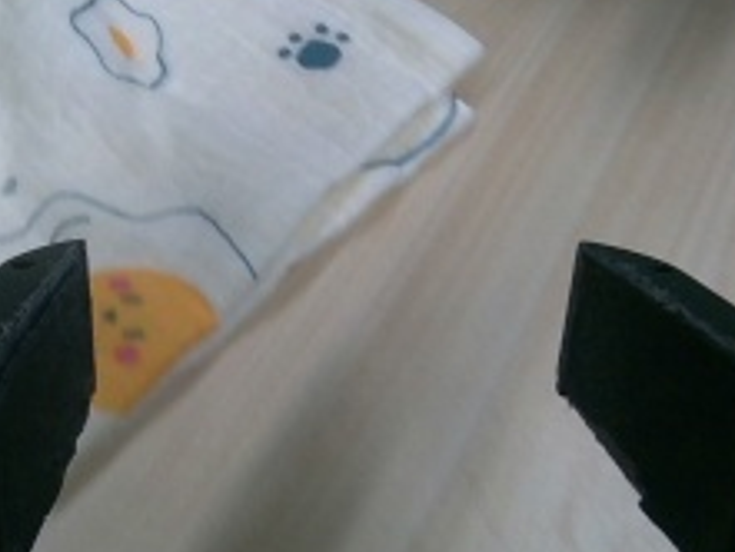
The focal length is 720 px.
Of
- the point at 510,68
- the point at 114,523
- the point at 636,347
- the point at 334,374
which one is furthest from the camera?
the point at 510,68

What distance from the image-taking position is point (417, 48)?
0.623 ft

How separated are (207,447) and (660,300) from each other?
101 millimetres

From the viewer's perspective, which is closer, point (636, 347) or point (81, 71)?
point (636, 347)

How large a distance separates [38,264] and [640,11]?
0.662ft

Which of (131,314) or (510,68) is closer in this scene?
(131,314)

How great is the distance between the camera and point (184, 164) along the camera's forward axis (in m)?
0.170

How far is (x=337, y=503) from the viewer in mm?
153

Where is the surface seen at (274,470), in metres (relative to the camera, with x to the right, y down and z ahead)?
(-0.020, 0.041, 0.154)

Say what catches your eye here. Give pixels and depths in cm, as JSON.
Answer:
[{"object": "cloth", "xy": [91, 94], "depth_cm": 16.8}]

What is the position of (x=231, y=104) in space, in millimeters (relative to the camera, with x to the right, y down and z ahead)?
(-35, -43, 178)

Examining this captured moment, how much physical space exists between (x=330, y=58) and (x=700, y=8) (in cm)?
12.0

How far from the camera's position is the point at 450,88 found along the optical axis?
0.191 meters

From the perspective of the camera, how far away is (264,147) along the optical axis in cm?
17.4

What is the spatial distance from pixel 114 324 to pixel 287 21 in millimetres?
94

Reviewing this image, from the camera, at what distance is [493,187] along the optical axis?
19.2cm

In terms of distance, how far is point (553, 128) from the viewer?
20.2cm

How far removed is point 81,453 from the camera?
0.487ft
